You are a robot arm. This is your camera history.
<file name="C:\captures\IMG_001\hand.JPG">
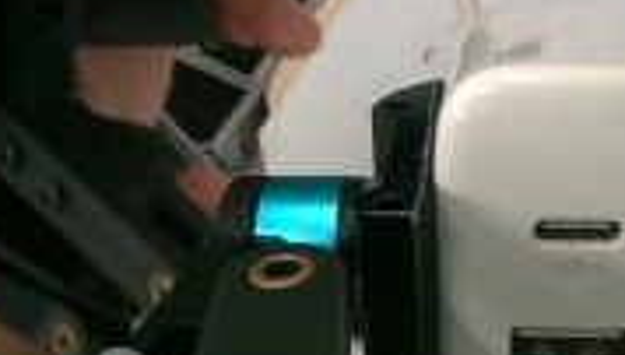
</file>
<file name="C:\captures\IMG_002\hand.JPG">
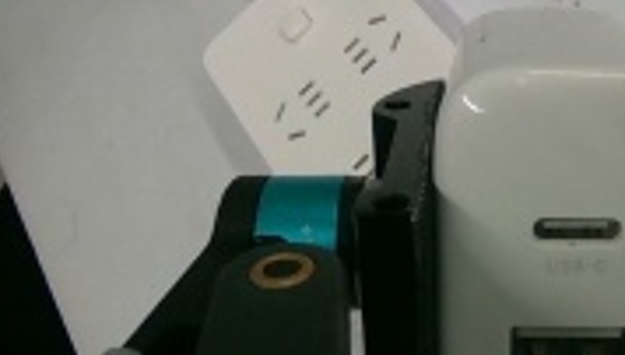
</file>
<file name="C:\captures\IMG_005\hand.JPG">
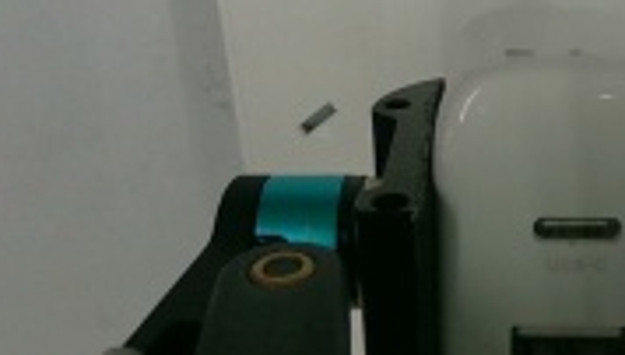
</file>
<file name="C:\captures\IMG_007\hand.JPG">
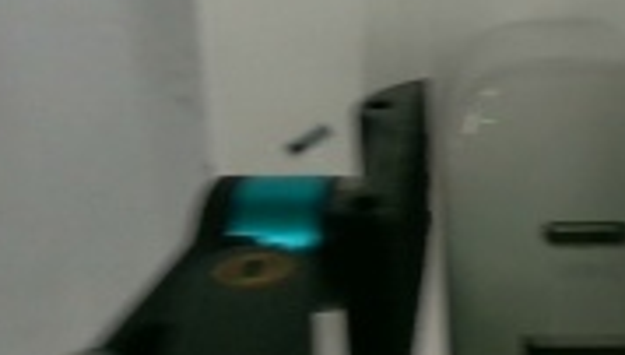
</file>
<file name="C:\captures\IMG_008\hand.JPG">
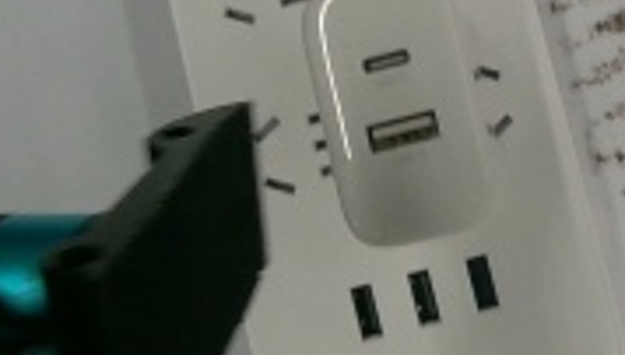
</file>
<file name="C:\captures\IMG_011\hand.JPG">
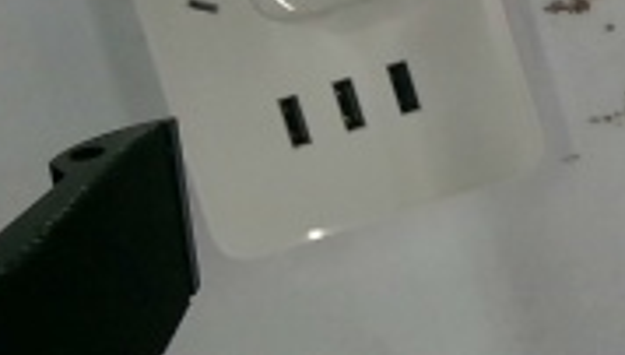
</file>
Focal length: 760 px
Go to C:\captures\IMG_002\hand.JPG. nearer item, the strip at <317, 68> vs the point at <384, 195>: The point at <384, 195>
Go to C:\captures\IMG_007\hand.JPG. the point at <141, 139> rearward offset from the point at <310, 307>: 93mm
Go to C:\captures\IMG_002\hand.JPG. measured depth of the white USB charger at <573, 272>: 81mm
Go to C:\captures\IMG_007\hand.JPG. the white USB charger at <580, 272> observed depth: 80mm
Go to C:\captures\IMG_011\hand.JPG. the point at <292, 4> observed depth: 181mm
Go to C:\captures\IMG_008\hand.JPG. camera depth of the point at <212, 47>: 188mm
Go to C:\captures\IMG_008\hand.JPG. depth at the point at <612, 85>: 192mm
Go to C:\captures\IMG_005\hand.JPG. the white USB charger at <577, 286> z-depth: 82mm
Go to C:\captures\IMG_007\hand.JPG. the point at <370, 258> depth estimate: 78mm
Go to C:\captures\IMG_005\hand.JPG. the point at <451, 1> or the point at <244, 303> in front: The point at <244, 303>
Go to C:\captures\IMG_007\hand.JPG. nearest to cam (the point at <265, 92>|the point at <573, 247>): The point at <573, 247>
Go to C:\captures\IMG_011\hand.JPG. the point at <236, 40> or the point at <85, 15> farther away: The point at <85, 15>
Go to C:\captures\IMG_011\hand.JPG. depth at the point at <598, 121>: 201mm
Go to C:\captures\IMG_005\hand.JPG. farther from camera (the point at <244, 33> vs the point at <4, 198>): The point at <4, 198>
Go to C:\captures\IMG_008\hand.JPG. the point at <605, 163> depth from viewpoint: 193mm
